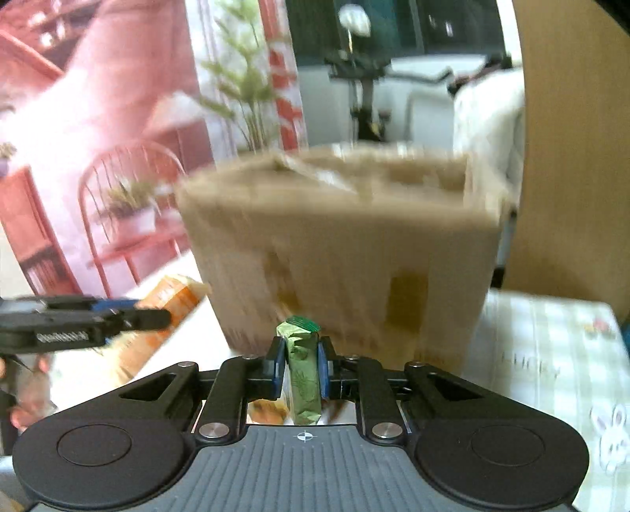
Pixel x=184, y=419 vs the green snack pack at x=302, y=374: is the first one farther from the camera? No.
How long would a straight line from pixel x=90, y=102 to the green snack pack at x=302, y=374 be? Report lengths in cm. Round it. About 109 centimeters.
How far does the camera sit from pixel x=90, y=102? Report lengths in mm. Around 658 millimeters.
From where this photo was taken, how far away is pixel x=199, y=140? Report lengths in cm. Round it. 94 centimeters.
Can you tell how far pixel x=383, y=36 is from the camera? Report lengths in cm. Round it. Roughly 129 centimeters from the viewpoint.
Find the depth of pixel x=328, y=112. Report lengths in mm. 1546 millimeters from the camera.
